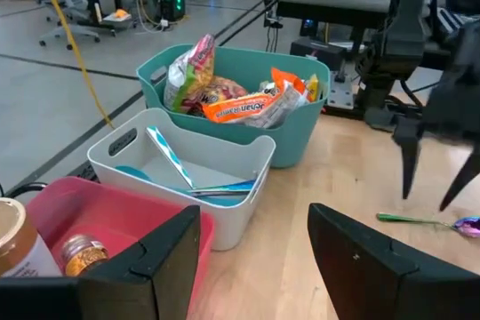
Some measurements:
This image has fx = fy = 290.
[request] How far do you have to raise or lower the gripper, in its own frame, to point straight at the green-handled spoon seen at (436,221) in mm?
[reply] 139 mm down.
[request] How far past the fingertips, in the pointing direction, is the green-handled spoon seen at (436,221) in mm?
[reply] About 220 mm.
[request] Relative to the hand, does the green-handled spoon seen at (436,221) fall on the left or right?
[reply] Right.
